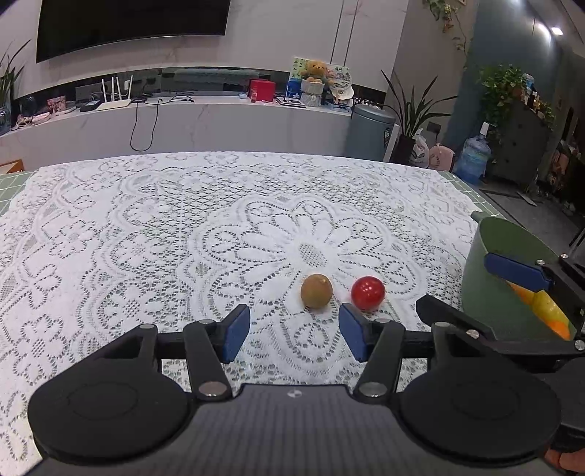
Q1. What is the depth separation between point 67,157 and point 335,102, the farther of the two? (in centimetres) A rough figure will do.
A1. 46

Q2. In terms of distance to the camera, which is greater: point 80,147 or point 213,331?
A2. point 80,147

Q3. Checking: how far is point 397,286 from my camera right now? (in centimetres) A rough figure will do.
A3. 27

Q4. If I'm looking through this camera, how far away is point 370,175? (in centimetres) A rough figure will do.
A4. 49

